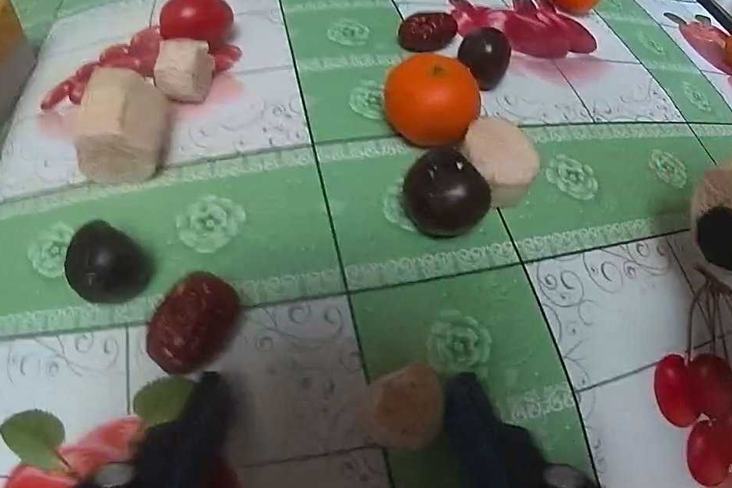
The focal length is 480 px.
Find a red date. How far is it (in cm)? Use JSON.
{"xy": [194, 321], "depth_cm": 11.9}
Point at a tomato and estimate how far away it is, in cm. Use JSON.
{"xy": [198, 15], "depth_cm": 17.7}
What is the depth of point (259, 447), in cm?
11.7
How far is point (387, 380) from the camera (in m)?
0.12
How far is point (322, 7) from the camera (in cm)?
21.7
